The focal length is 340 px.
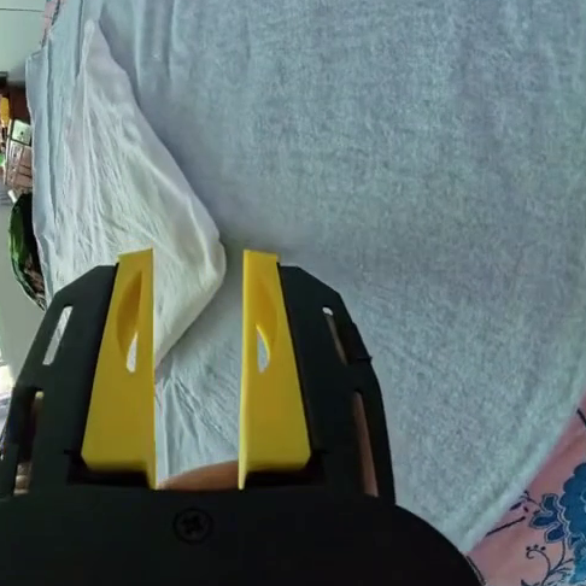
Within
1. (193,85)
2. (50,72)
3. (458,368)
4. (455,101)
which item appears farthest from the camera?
(50,72)

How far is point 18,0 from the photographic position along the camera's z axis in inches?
22.52

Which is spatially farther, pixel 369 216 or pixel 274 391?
pixel 369 216

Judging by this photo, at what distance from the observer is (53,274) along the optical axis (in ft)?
2.83

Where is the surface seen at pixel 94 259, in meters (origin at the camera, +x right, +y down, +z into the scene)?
(-0.304, -0.050, 0.456)

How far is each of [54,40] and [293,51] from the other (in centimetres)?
77.2

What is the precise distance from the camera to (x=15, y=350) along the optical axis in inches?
122.72

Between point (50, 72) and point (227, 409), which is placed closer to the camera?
point (227, 409)

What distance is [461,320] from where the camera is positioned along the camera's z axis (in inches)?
5.56

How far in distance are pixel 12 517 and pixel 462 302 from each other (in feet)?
0.53

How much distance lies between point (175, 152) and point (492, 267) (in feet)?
0.80

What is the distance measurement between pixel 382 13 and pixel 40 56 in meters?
1.00

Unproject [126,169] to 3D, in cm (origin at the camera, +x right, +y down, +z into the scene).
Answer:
(-16.4, -12.6, 29.6)

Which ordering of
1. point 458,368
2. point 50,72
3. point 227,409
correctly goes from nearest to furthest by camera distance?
point 458,368 < point 227,409 < point 50,72

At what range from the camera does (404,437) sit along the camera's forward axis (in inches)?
6.69

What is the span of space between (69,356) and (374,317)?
0.458 ft

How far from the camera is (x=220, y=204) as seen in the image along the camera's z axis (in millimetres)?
233

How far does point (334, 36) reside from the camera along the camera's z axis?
143mm

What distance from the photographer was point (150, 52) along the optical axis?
24.6 centimetres

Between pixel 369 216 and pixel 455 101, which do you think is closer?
pixel 455 101

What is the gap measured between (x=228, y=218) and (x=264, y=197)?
0.04 m

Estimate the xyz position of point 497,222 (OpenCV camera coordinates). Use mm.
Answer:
(83, -26, 123)

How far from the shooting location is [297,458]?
0.07 metres
